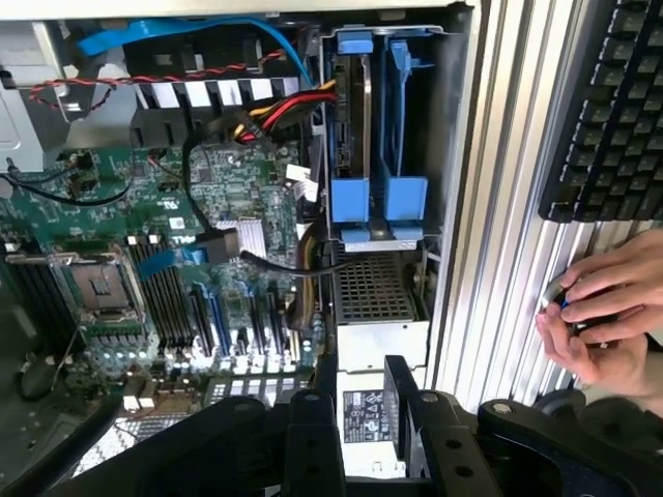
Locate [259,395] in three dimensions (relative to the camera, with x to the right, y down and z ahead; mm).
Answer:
(-84, 167, 476)

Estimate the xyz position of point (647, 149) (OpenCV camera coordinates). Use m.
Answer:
(0.278, -0.091, 0.353)

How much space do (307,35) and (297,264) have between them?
165 mm

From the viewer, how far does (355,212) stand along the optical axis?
0.239 m

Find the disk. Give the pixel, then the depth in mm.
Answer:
[366,135], 222 mm

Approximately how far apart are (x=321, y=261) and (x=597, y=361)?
13.35 inches

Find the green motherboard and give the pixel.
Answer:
[154,250]

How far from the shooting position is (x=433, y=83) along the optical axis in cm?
24.7

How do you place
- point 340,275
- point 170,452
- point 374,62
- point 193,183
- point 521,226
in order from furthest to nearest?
point 521,226 > point 193,183 > point 340,275 > point 374,62 > point 170,452

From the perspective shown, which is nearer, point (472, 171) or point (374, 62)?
point (374, 62)

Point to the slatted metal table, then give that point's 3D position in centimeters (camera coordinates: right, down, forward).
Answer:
(497, 260), at (18.3, 0.8, 44.7)

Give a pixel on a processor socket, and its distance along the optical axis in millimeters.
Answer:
[104, 285], 420 millimeters

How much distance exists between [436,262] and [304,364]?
27.4 centimetres

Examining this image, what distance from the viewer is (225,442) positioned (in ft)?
0.297

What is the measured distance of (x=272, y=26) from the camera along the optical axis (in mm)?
214

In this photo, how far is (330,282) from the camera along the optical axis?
0.340 m

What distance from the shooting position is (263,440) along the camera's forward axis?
0.097 metres

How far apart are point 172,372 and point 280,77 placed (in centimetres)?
37.9

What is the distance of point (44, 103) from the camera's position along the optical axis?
269 millimetres

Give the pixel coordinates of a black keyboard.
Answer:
[616, 113]

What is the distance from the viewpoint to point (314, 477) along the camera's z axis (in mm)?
73

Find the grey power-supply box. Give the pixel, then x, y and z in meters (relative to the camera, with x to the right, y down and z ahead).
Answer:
(378,343), at (0.033, 0.062, 0.280)

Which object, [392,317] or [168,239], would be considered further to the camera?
[168,239]
